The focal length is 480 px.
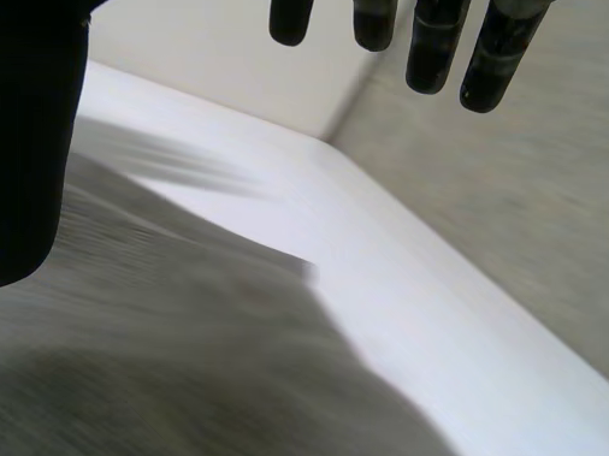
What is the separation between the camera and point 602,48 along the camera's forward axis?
598 mm

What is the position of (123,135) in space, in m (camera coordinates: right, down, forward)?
(-0.173, -0.089, 0.442)

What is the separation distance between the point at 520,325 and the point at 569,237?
13.2 centimetres

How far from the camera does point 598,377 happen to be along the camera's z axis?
21.63 inches

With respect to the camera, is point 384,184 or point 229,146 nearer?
point 229,146

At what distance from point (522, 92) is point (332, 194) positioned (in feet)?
0.98

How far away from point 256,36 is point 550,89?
407 mm

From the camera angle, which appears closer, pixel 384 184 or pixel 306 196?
pixel 306 196

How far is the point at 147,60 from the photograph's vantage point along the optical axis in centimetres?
61.9

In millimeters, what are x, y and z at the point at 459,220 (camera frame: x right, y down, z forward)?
(224, -11, 704)

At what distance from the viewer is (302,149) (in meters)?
0.74

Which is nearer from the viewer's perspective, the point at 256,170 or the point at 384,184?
the point at 256,170

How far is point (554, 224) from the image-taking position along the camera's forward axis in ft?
2.02

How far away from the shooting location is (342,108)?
87.0cm

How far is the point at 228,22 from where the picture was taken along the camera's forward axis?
0.65 metres

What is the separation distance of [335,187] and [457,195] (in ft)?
0.62

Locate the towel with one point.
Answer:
[137,337]

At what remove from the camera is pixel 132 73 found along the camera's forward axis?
619 mm
